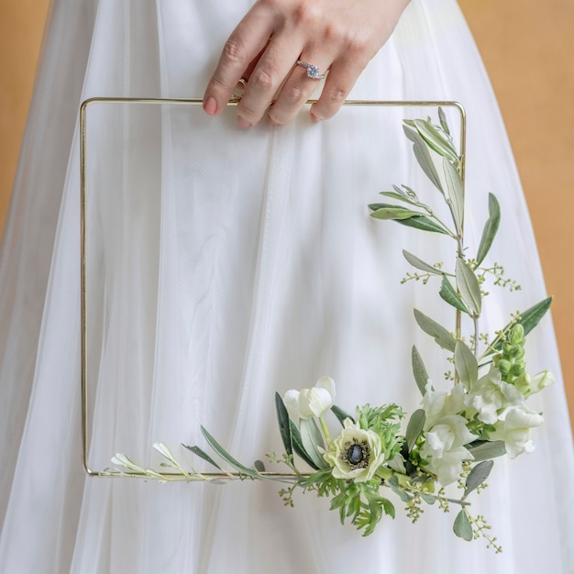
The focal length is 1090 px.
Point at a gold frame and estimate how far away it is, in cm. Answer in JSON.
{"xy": [82, 250], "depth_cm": 75.7}
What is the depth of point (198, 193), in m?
0.752
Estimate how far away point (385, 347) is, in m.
0.753
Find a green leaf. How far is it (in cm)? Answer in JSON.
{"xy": [410, 220], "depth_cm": 73.7}
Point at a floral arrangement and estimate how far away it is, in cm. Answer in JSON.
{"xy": [440, 416], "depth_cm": 69.9}
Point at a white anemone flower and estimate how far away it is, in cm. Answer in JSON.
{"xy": [355, 453], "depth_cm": 68.3}
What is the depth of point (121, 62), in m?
0.790
